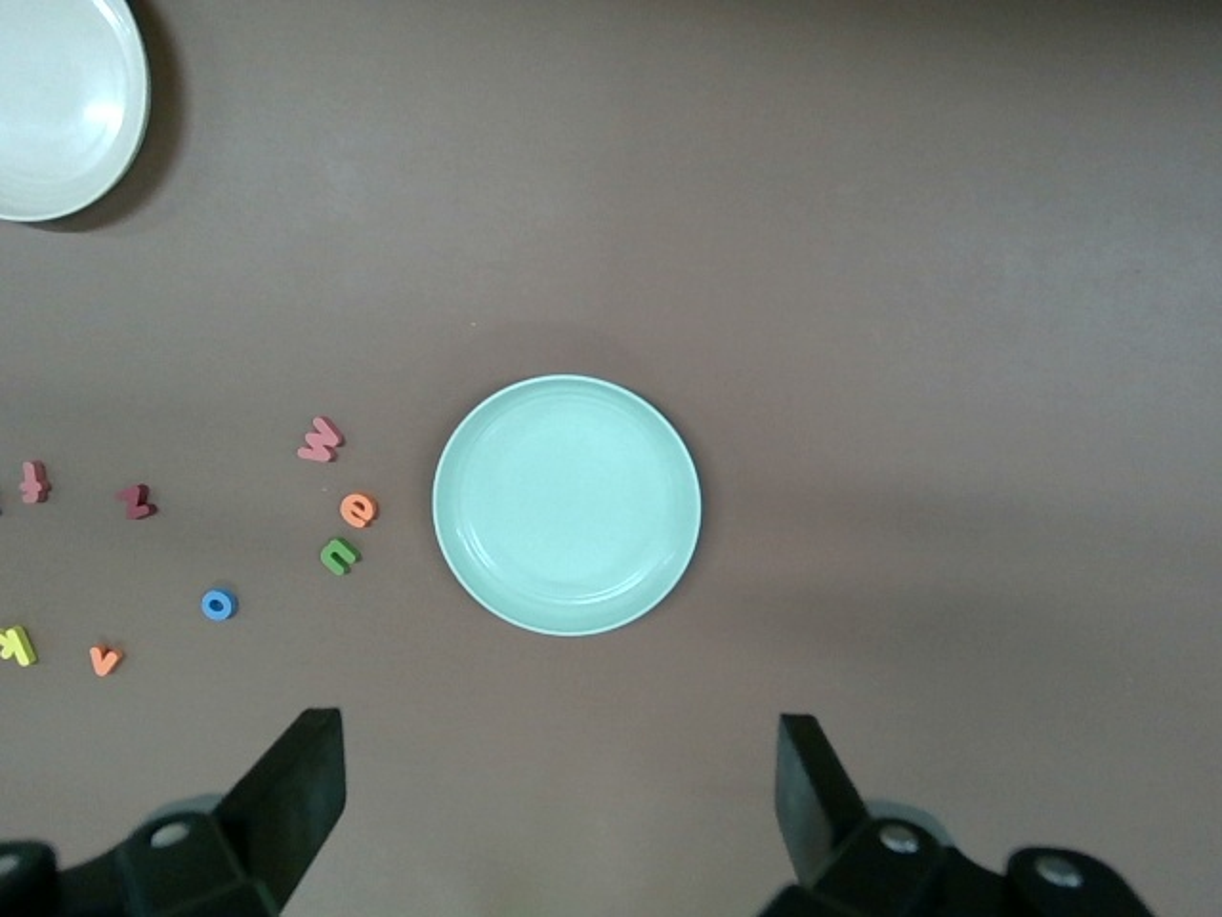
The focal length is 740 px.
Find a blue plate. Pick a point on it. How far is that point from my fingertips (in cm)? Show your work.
Where the fingertips would meet: at (567, 730), depth ≈ 16.4 cm
Blue plate: at (566, 488), depth ≈ 56.4 cm
Forward = object depth − fingertip depth = 56.4 − 16.4 = 40.0 cm
Right of the fingertips ≈ -2.7 cm
Down from the fingertips ≈ -3.9 cm
Straight-line distance = √(forward² + right² + down²) = √(40.0² + (-2.7)² + (-3.9)²) = 40.3 cm
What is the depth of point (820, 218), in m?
0.523
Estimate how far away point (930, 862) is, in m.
0.100
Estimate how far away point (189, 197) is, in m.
0.537
